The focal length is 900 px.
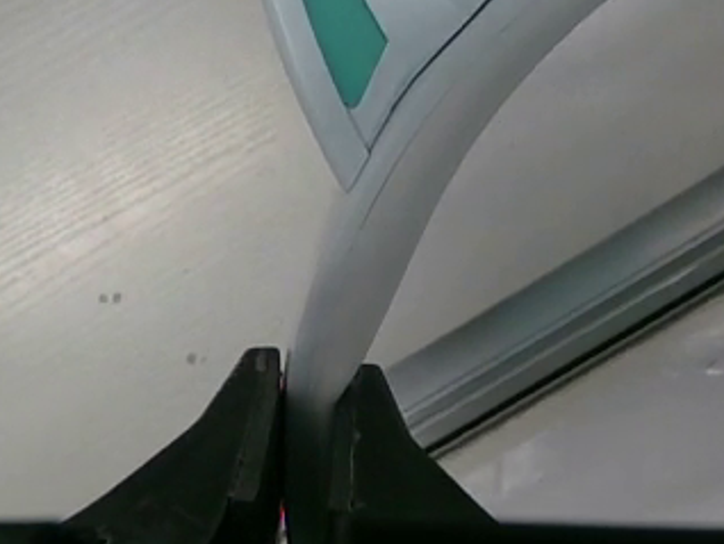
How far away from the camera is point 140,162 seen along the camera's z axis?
1.163 ft

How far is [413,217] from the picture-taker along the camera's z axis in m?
0.120

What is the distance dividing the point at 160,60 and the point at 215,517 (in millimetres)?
298

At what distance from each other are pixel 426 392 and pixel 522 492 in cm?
5.8

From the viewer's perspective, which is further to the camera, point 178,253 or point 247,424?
point 178,253

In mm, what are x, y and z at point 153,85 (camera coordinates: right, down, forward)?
(-82, -73, 351)

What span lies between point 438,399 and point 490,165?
0.325ft

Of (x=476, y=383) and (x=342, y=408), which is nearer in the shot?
(x=342, y=408)

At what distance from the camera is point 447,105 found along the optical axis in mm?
113

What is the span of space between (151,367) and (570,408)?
0.173 metres

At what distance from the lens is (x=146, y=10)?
1.140ft

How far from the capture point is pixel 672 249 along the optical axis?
0.371 m

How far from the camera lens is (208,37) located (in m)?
0.350

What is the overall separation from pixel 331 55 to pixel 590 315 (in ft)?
0.926

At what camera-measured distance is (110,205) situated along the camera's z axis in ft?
1.168

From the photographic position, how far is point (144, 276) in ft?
1.182

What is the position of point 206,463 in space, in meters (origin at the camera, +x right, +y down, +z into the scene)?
(-0.016, 0.020, 0.094)

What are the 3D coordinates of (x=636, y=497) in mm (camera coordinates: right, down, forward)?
(115, 95, 375)

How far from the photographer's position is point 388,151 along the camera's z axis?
114mm
